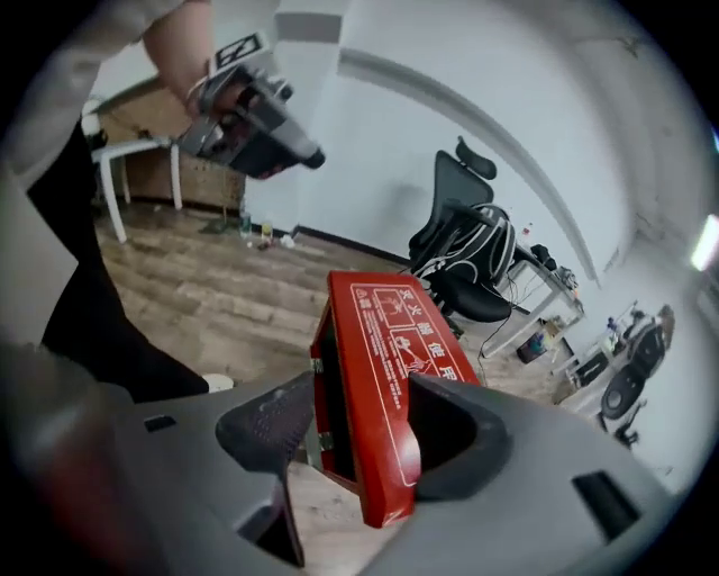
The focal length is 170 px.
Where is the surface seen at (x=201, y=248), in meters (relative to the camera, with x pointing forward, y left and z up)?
(0.912, 1.085, 0.305)

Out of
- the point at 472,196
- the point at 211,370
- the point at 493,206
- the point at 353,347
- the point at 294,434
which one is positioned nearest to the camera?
the point at 294,434

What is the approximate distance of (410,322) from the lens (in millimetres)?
264

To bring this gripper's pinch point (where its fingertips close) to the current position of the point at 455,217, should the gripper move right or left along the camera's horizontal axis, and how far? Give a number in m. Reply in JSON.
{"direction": "right", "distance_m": 0.370}

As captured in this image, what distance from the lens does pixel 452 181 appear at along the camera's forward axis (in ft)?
2.58

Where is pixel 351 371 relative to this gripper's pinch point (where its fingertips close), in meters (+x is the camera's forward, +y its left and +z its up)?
(0.085, 0.001, -0.042)

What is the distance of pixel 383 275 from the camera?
34.4 cm

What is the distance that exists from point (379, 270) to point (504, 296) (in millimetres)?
944

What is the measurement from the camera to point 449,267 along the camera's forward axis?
77.7cm

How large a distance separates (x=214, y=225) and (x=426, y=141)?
71.87 inches

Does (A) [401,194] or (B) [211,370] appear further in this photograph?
(A) [401,194]

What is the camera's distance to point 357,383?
18.3cm

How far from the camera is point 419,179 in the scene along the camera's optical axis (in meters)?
1.16

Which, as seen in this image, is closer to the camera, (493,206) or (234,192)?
(493,206)

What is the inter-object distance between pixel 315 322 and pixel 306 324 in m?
0.05

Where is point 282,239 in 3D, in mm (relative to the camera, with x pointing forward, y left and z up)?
(1255, 602, 421)

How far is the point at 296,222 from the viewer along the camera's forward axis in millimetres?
1311

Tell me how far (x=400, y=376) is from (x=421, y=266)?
626mm

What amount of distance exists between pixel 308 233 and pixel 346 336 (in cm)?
143.1

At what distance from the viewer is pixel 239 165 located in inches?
6.22

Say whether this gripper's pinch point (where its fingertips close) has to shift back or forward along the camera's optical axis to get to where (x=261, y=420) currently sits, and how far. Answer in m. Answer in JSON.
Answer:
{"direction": "back", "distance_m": 0.054}

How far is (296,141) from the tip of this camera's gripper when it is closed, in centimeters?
20.2

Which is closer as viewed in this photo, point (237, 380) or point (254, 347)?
point (237, 380)

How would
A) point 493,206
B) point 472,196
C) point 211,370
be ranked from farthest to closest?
point 472,196 > point 493,206 > point 211,370

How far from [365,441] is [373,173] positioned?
4.785ft

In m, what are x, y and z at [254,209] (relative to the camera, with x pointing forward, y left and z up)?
(1.125, 0.805, 0.638)

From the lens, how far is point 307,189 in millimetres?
1206
